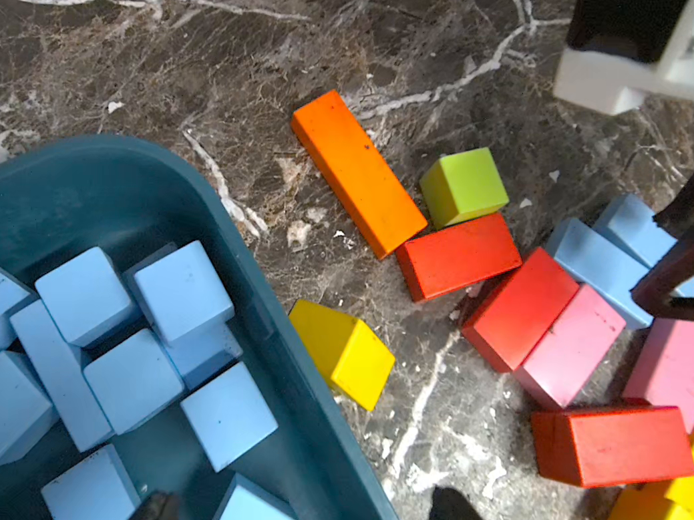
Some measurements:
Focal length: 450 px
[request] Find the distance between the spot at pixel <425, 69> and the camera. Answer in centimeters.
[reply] 29
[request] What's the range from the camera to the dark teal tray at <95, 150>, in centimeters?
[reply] 16
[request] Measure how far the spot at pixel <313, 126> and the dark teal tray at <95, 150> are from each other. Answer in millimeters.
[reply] 117
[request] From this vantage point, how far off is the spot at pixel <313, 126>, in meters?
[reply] 0.25
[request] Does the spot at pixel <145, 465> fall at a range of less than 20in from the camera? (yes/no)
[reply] Yes.
